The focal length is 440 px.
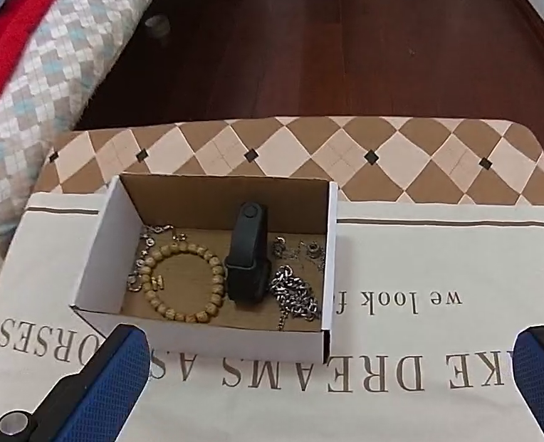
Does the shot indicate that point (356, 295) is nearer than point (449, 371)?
No

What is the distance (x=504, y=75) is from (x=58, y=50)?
124.6 centimetres

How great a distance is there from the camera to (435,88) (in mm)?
1169

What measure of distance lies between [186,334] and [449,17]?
1.563 m

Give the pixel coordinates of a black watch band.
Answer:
(248,254)

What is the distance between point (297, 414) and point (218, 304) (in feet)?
0.354

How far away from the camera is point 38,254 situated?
39.9 centimetres

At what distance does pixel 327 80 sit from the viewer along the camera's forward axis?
1.213 meters

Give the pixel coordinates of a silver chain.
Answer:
[295,293]

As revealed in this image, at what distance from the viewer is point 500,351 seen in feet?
0.996

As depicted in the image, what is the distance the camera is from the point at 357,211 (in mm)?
394

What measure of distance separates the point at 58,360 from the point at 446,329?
324 mm

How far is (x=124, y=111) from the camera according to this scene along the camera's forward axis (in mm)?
1214

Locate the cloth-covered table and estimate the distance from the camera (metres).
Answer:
(448, 233), 0.372 metres

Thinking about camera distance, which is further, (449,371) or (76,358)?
(76,358)

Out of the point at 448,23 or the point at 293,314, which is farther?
the point at 448,23

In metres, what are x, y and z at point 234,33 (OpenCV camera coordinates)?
(-0.141, -0.635, 1.405)

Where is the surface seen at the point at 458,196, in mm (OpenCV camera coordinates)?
(178, -23, 394)

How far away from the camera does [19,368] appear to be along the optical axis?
1.083 ft

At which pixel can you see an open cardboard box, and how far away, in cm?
[99,247], 32.0 cm

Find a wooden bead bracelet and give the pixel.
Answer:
(184, 279)

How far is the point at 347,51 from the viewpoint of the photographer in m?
1.293
